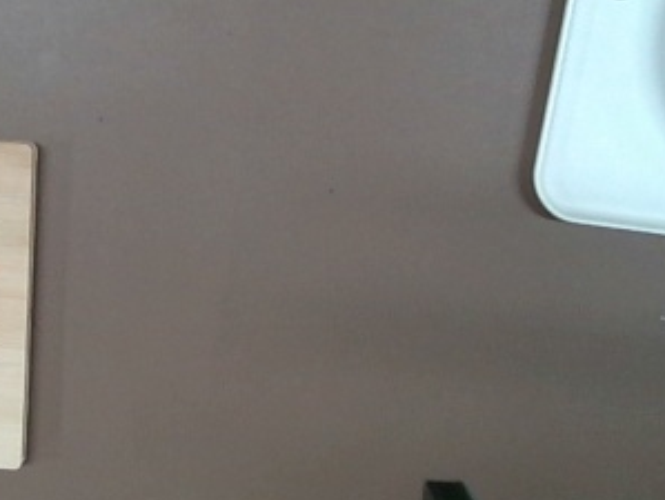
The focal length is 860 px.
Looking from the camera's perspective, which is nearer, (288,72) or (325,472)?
(288,72)

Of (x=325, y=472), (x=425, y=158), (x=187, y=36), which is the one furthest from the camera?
(x=325, y=472)

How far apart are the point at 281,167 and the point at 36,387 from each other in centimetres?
23.9

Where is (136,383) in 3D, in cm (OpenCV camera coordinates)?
(-14.3, 9.7, 62.0)

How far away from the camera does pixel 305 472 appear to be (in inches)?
25.56

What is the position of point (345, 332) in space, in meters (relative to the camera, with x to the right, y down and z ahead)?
(0.008, 0.058, 0.630)

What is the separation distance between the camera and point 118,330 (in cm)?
61.0

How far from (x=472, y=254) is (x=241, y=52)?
0.708ft

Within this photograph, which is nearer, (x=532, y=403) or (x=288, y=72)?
(x=288, y=72)

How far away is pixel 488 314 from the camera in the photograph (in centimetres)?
63.8

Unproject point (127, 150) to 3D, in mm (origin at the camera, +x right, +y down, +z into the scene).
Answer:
(-142, -69, 583)

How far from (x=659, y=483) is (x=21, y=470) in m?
0.47

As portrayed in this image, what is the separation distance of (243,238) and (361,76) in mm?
139

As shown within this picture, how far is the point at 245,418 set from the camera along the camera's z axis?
63.5 centimetres

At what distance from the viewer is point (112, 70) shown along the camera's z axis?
57.1 cm

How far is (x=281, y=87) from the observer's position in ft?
1.93

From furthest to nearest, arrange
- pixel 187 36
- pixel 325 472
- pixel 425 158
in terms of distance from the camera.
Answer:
pixel 325 472, pixel 425 158, pixel 187 36

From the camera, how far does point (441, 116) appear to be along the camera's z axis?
604mm

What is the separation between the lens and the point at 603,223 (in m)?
0.63

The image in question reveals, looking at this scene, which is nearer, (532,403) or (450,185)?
(450,185)

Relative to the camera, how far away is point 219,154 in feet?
1.94

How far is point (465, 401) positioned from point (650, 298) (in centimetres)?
15.0

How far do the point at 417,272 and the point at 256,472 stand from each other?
189 millimetres
